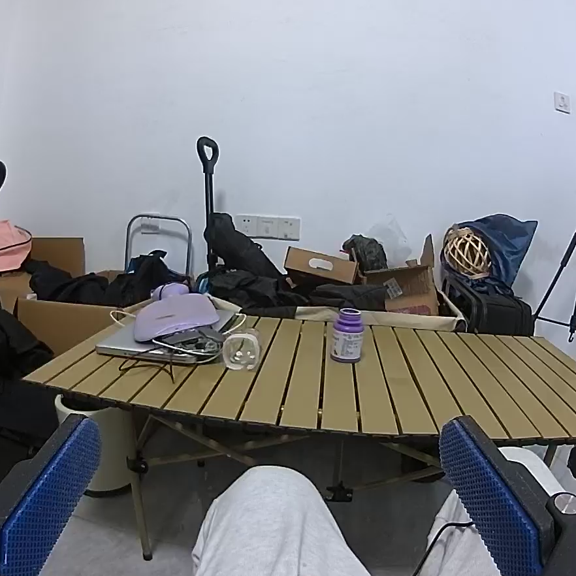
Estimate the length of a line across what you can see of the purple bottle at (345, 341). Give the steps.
Real size ≈ 11.4 cm
Opposite edges: (344, 363), (349, 307)
Size in pixels = sqrt((349 - 344)^2 + (363 - 307)^2) = 56 px
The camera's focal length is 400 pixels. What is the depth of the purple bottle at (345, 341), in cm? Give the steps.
Distance from the camera = focal length * real size / size in pixels = 400 * 11.4 / 56 = 81.4 cm
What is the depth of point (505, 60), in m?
1.152
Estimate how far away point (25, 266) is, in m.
1.560
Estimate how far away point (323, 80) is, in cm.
145.4
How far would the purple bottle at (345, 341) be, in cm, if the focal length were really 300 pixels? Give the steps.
Distance from the camera = focal length * real size / size in pixels = 300 * 11.4 / 56 = 61.1 cm
